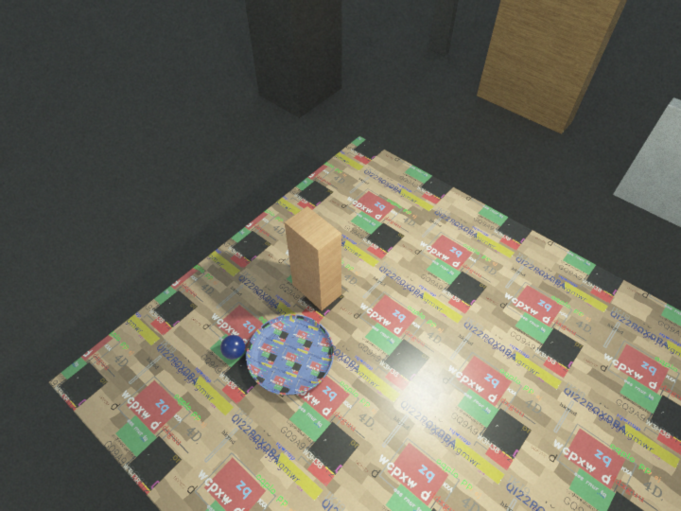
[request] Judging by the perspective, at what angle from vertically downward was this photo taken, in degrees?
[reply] 37
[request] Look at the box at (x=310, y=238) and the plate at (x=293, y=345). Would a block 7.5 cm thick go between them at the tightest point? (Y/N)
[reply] N
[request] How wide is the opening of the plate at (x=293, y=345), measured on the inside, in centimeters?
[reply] 19.7
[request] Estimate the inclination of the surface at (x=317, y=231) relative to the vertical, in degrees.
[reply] 90
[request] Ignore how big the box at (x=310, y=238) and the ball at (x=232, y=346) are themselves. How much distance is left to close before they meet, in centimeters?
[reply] 19.6
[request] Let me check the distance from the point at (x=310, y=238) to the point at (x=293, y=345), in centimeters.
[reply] 28.1
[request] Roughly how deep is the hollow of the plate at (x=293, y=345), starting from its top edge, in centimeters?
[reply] 2.2
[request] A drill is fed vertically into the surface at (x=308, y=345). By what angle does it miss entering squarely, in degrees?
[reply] 0
